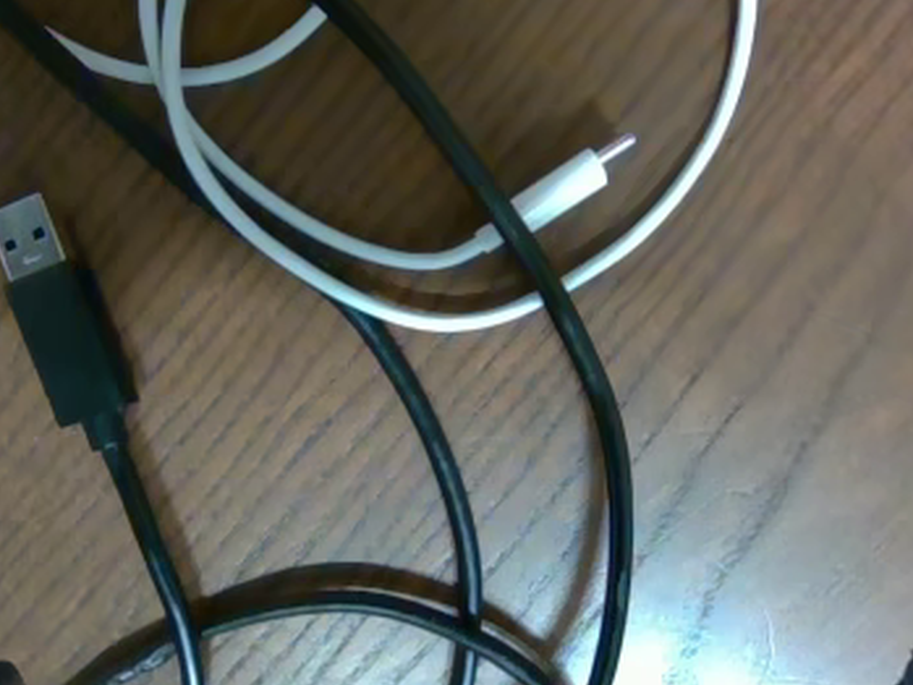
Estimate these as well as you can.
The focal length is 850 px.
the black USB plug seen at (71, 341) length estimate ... 45 mm
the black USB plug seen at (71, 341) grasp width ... 15 mm
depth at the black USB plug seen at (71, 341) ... 149 mm
